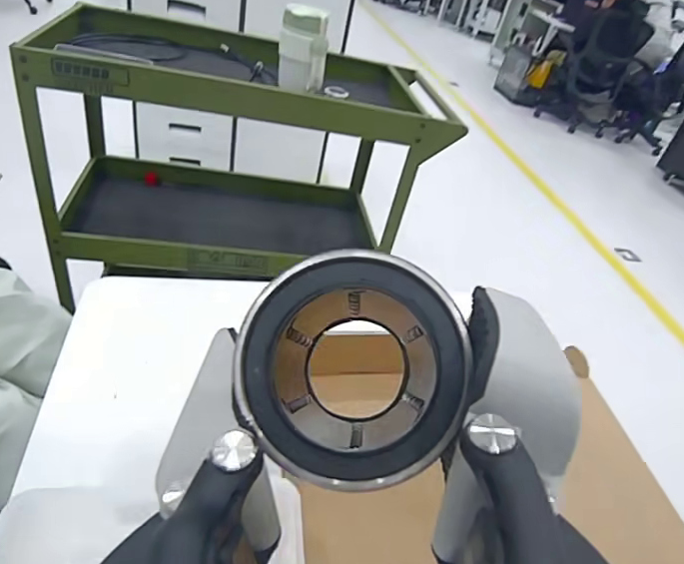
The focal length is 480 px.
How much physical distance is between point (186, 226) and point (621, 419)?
1.371m

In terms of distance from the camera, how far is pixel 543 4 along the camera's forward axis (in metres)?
4.277

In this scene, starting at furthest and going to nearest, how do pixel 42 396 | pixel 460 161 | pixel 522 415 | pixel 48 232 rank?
1. pixel 460 161
2. pixel 48 232
3. pixel 42 396
4. pixel 522 415

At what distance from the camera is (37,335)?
66.3 centimetres

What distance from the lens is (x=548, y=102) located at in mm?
4045

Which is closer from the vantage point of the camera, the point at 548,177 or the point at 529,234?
the point at 529,234

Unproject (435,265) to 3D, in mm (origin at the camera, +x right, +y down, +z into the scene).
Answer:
(366, -67, 1904)

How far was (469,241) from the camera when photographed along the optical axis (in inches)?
83.45

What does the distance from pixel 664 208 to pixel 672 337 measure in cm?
162.5

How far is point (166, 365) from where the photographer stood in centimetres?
54.8

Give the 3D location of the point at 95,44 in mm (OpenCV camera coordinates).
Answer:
(-460, -441, 950)

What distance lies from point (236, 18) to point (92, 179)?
33.54 inches

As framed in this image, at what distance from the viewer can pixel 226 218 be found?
1132mm

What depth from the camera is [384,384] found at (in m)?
0.566

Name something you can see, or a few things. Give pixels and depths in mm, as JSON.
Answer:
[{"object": "bearing", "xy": [352, 463], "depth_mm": 104}]

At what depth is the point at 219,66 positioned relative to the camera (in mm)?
998

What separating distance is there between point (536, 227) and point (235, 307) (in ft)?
6.834

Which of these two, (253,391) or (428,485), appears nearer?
(253,391)
